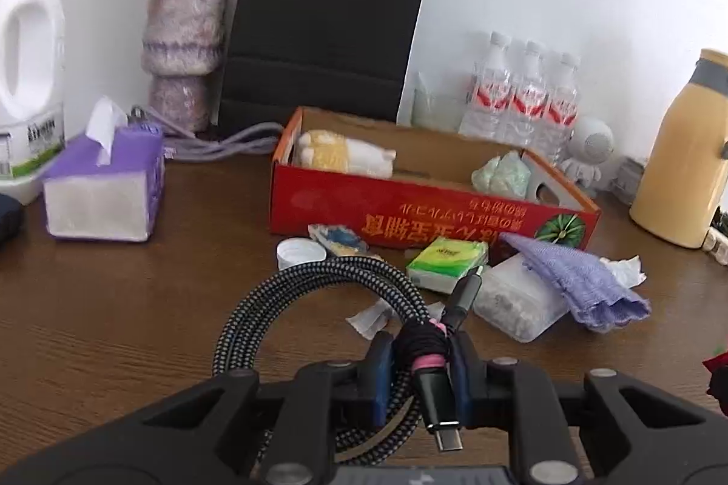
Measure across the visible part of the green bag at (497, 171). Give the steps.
True span ≈ 6.9 cm
Edge pixels: (479, 168), (530, 178)
Span in the image = √((530 - 479)² + (178 - 168)²) = 52 px
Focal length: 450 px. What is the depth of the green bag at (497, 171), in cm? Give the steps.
Depth = focal length × true span / span in the image = 450 × 6.9 / 52 = 59.7 cm
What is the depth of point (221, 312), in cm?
29.5
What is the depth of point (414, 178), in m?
0.62
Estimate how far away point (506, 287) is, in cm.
34.2
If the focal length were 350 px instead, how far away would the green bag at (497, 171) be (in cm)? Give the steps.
Depth = focal length × true span / span in the image = 350 × 6.9 / 52 = 46.4 cm
